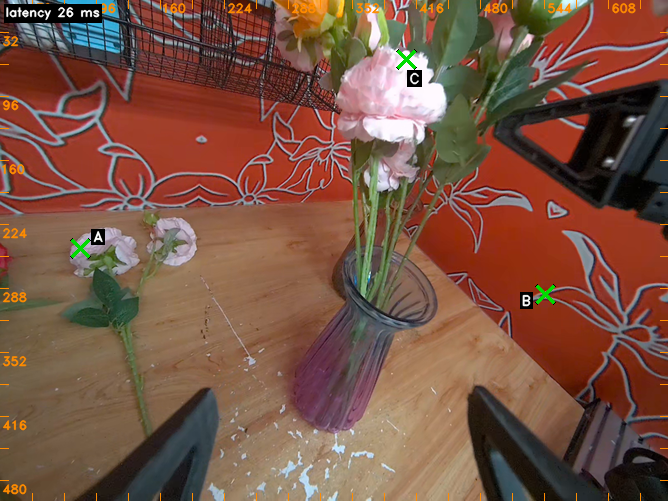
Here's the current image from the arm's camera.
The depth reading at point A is 16 inches.
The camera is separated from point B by 25 inches.
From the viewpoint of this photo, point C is 7 inches away.
